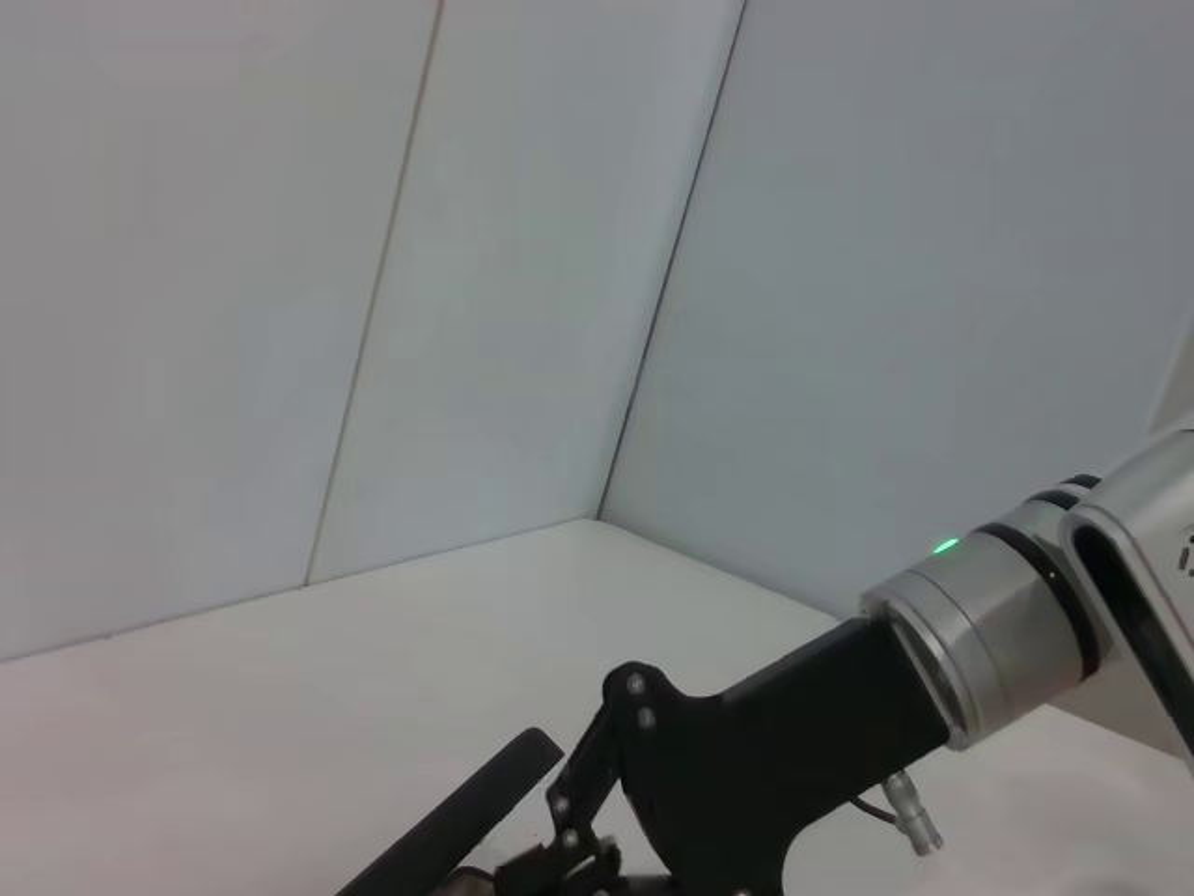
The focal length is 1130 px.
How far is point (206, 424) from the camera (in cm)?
55.9
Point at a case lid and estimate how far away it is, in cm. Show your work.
Location: (458, 822)
Endpoints: (435, 806), (472, 849)
Size in the image = √((472 − 435)² + (849 − 806)²) = 57 px
Physical size ≈ 1.6 cm
Depth = focal length × physical size ÷ size in the image = 1130 × 1.6 ÷ 57 = 31.7 cm
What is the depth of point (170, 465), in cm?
54.7
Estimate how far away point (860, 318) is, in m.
0.90
